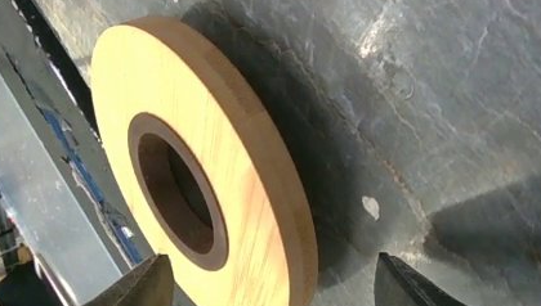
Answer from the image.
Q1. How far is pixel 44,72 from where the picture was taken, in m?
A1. Maybe 0.360 meters.

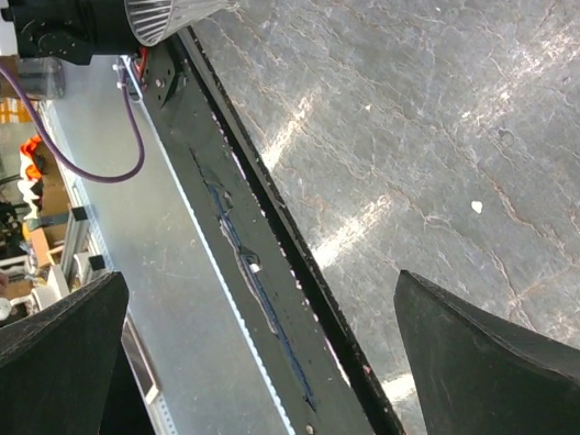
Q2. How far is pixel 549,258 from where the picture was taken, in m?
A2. Maybe 0.250 meters.

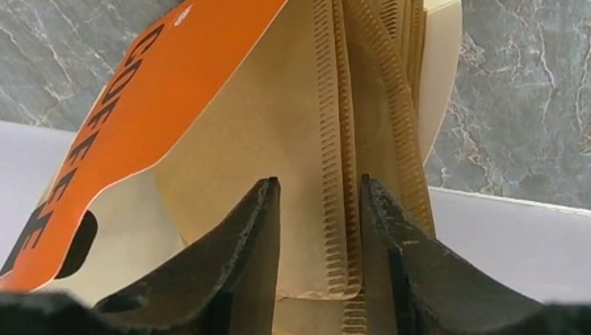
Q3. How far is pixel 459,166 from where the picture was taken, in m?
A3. Maybe 0.250 meters.

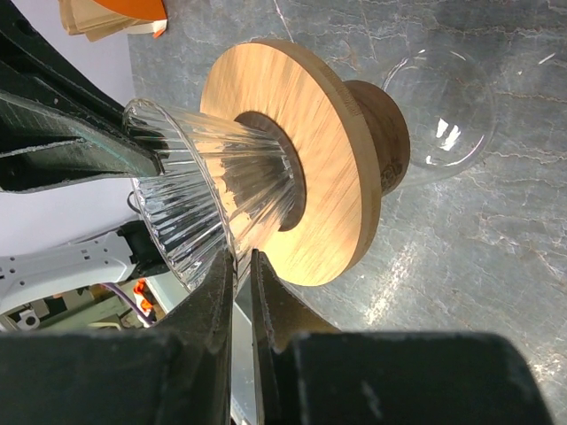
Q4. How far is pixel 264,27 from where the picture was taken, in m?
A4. Maybe 0.360 meters.

